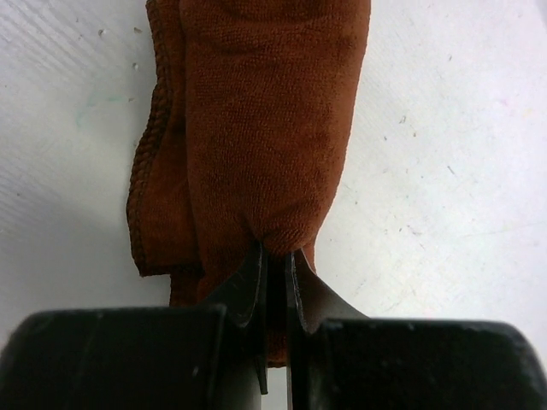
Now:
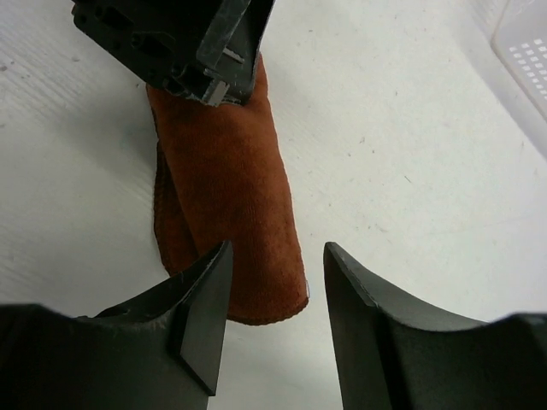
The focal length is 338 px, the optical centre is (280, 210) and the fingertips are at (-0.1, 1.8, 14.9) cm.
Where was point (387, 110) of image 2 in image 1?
[436, 80]
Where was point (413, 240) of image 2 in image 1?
[448, 244]
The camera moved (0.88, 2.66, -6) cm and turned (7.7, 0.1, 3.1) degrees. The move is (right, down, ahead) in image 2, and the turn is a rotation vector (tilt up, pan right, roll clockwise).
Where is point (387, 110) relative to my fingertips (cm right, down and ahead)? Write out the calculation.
Same point in image 1: (436, 80)
Lens distortion: small
Without the rotation = (436, 80) rotated by (-7.7, -0.1, -3.1) degrees = (423, 122)
Disparity in x = 423 - 387 = 36 px
Pixels from centre = 423 - 280 = 143 px
Depth = (focal length × move right - pixels from centre × move ahead) / disparity = (338 × 0.88 - 143 × (-6)) / 36 = (297.44 - (-858)) / 36 = 1155.44 / 36 = 32.1 cm
Right of the camera = (x - centre x) × depth / focal length = (387 - 280) × 32.1 / 338 = 10.2 cm
Down from the camera = (y - centre y) × depth / focal length = (110 - 210) × 32.1 / 338 = -9.5 cm
From the fingertips = (right, down, depth) - fingertips = (10.2, -9.5, 32.1) - (-0.1, 1.8, 14.9) = (10.3, -11.3, 17.2) cm
Would the fingertips close on that exact spot? no
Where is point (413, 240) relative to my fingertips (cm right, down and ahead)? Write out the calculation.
Same point in image 1: (448, 244)
Lens distortion: small
Without the rotation = (448, 244) rotated by (-7.7, -0.1, -3.1) degrees = (454, 281)
Disparity in x = 454 - 413 = 41 px
Pixels from centre = 454 - 280 = 174 px
Depth = (focal length × move right - pixels from centre × move ahead) / disparity = (338 × 0.88 - 174 × (-6)) / 41 = (297.44 - (-1044)) / 41 = 1341.44 / 41 = 32.7 cm
Right of the camera = (x - centre x) × depth / focal length = (413 - 280) × 32.7 / 338 = 12.9 cm
Down from the camera = (y - centre y) × depth / focal length = (240 - 210) × 32.7 / 338 = 2.9 cm
From the fingertips = (right, down, depth) - fingertips = (12.9, 2.9, 32.7) - (-0.1, 1.8, 14.9) = (13.0, 1.1, 17.8) cm
Would the fingertips close on that exact spot? no
